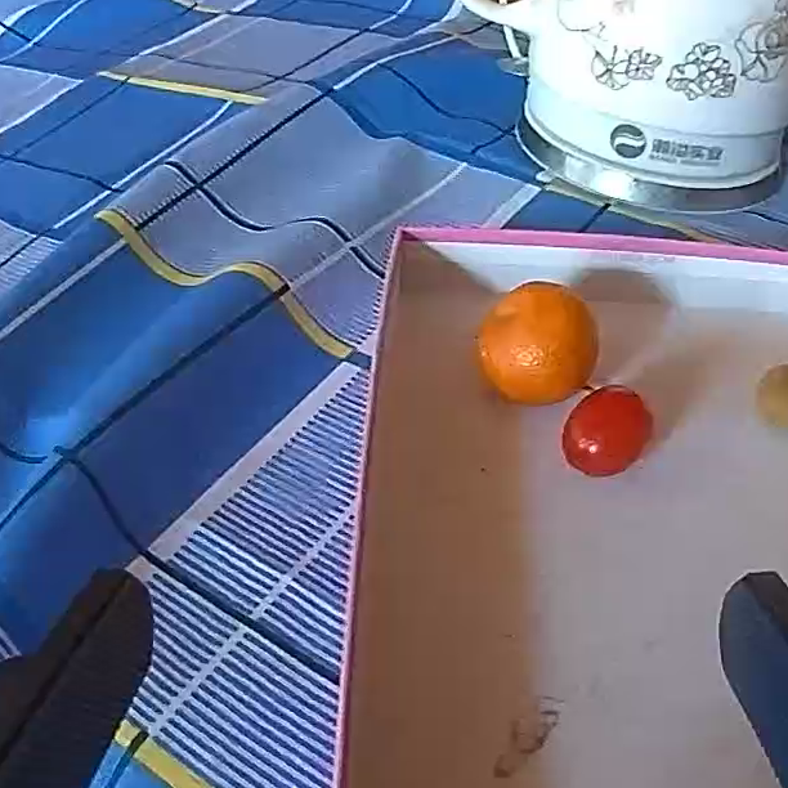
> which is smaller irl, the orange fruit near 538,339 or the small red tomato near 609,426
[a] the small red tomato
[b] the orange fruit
[a]
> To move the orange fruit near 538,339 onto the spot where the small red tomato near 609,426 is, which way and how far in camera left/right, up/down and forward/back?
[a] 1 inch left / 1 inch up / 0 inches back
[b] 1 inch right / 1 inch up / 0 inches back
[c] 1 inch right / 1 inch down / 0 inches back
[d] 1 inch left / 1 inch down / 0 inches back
[c]
